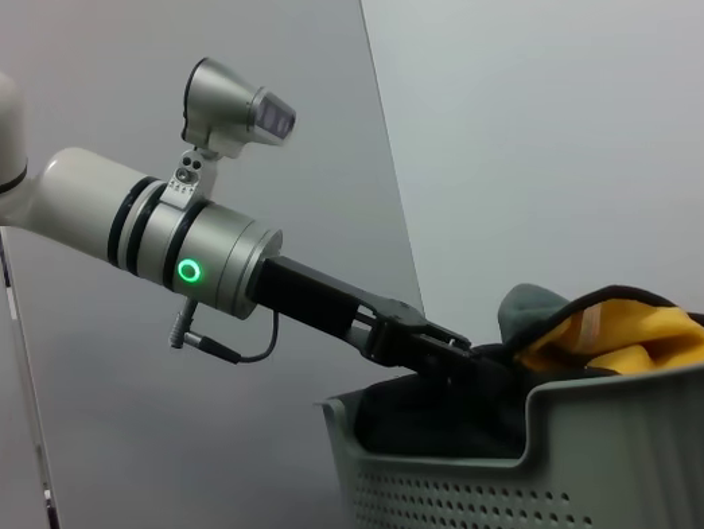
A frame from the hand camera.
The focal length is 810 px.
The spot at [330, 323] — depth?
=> 48.2 centimetres or so.
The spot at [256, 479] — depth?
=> 76.1 centimetres or so.
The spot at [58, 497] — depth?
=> 68.0 centimetres or so.
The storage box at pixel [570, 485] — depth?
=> 38.1 centimetres or so.
